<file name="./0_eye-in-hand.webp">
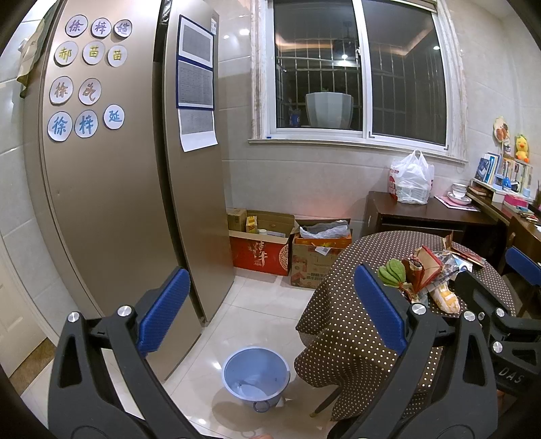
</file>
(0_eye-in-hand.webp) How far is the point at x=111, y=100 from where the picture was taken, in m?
approximately 0.402 m
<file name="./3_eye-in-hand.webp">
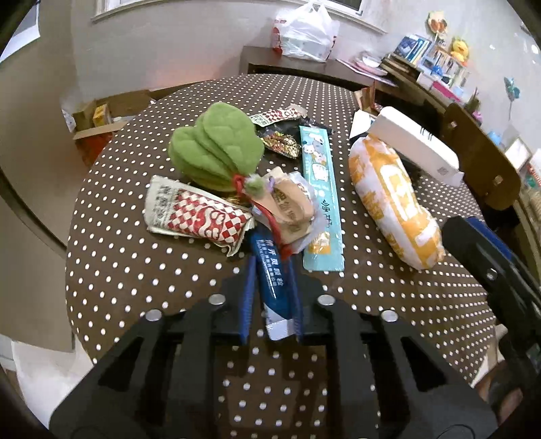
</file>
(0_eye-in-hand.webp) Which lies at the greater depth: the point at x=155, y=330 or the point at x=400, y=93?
the point at x=400, y=93
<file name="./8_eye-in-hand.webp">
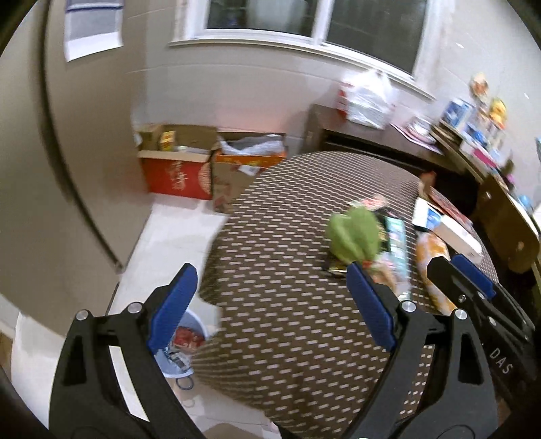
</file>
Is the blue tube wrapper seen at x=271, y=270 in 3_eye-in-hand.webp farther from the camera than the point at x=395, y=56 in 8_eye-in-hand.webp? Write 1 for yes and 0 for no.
0
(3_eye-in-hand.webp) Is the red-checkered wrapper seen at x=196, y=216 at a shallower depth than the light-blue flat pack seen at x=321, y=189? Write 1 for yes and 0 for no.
1
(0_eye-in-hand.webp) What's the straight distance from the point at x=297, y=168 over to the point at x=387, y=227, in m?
approximately 0.723 m
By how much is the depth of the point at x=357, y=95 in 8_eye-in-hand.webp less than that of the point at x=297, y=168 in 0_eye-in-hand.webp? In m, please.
0.581 m
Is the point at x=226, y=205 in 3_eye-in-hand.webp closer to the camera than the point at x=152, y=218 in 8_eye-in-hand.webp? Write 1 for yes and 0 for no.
1
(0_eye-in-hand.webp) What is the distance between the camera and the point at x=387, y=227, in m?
approximately 0.923 m
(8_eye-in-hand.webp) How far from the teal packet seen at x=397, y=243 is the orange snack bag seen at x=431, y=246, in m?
approximately 0.051 m
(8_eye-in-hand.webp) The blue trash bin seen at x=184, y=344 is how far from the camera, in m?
approximately 0.616 m
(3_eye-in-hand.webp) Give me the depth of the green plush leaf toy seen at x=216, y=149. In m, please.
approximately 0.128 m
